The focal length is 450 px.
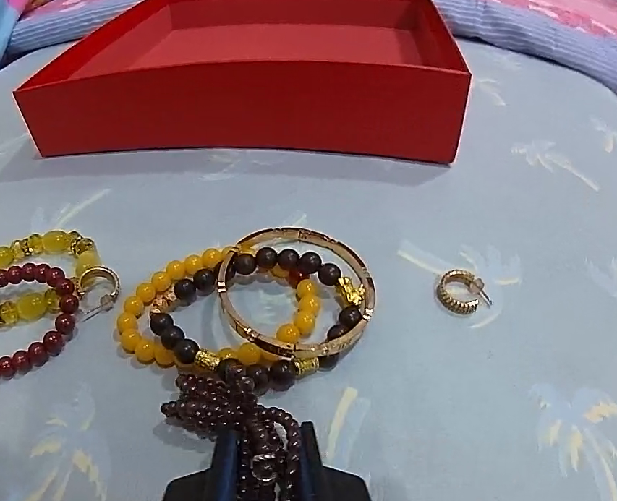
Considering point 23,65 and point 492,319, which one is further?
point 23,65

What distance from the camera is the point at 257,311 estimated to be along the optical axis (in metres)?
0.158

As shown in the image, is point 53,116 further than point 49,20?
No

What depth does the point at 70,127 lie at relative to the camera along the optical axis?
0.228 m

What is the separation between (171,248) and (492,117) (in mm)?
211

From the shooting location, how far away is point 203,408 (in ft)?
0.405

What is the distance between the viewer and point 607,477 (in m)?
0.108

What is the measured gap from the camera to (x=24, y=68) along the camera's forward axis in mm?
402

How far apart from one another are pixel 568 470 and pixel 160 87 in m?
0.236

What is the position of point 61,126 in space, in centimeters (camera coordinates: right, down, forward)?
(-14.0, -7.8, 22.7)

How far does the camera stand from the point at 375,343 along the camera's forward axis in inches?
5.79

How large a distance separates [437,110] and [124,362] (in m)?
0.173

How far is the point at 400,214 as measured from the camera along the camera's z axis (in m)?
0.193

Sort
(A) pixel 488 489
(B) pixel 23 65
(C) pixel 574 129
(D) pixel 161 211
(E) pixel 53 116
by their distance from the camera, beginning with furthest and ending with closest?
(B) pixel 23 65
(C) pixel 574 129
(E) pixel 53 116
(D) pixel 161 211
(A) pixel 488 489

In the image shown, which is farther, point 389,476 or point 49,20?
point 49,20

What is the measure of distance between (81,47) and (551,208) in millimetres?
308

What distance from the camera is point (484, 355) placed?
0.143 m

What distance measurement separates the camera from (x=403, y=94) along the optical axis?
0.197 metres

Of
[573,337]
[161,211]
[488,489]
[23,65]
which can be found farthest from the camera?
[23,65]

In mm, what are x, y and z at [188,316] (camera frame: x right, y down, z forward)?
(-43, 23, 156)

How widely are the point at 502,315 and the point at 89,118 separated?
0.743 ft

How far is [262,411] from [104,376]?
59 mm

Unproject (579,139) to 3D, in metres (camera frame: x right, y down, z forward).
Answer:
(0.180, -0.081, 0.254)
